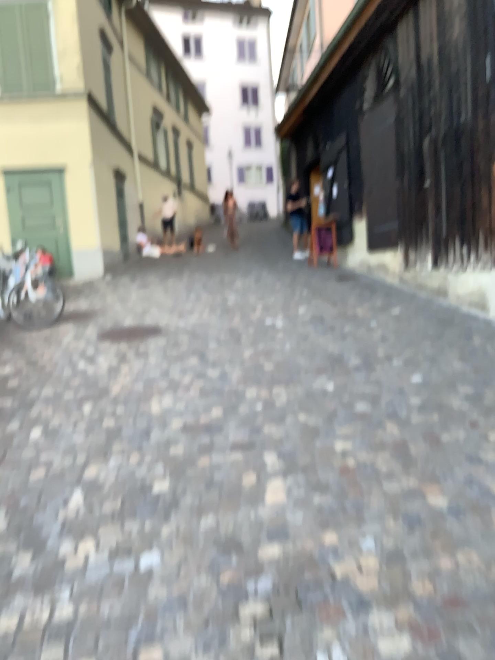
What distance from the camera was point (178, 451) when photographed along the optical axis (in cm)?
329

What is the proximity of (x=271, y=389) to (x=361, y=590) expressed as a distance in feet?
7.88

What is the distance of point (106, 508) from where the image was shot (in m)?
2.67

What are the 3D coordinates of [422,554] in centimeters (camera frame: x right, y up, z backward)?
(68, -89, -216)

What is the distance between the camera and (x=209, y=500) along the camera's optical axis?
8.82ft

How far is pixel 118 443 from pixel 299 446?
3.62 ft

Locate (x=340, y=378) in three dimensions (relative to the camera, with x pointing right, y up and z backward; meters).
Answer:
(0.75, -0.45, -4.48)

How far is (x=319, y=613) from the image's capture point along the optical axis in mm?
1879

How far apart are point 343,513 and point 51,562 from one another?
4.10 ft

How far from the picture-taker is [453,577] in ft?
6.62

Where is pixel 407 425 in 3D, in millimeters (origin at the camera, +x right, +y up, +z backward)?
(989, -631, -3439)

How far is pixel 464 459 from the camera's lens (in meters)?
2.94

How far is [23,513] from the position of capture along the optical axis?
2.68m

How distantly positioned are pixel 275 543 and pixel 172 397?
212 cm

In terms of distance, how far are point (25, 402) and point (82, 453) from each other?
125cm

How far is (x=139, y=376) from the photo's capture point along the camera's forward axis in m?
4.85

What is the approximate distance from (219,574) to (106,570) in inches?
18.0

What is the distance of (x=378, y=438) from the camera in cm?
328
